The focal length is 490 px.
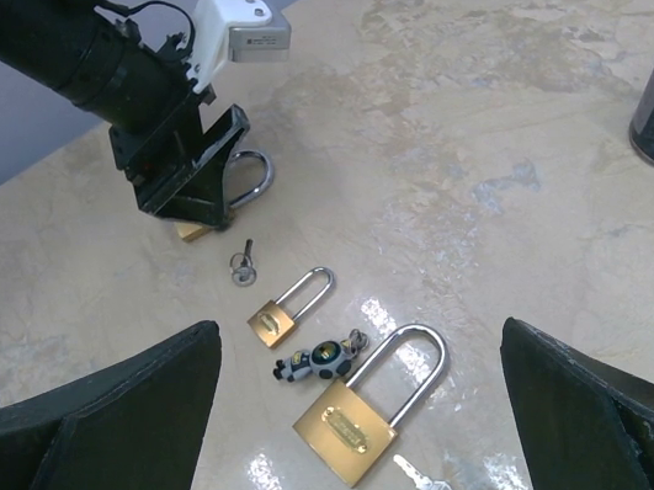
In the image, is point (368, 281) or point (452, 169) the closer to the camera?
point (368, 281)

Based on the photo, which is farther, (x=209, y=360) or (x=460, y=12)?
(x=460, y=12)

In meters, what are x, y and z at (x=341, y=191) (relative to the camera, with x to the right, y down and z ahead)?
(0.013, -0.046, 0.422)

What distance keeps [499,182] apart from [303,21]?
304 millimetres

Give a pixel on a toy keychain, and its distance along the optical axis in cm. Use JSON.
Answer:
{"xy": [317, 361], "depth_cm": 32.9}

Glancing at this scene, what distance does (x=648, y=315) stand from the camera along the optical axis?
30.6cm

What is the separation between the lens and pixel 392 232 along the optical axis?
0.39 metres

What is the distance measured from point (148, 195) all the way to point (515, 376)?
29.8 cm

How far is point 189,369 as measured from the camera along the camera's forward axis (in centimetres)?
12.5

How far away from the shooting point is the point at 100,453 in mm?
83

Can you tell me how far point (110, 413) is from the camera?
87mm

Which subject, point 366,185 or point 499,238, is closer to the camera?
point 499,238

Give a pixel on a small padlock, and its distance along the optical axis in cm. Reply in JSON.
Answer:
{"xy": [274, 320], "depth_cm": 36.3}

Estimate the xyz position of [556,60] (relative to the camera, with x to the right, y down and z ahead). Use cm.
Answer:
(20.9, -16.8, 43.5)

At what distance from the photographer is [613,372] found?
0.09 m

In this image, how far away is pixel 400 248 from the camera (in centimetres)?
38.0

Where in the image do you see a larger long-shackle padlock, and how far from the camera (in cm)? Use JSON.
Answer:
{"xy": [347, 431], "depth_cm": 30.6}

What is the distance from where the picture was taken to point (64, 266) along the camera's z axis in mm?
458

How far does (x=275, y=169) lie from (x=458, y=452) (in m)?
0.29

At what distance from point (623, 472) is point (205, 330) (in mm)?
106
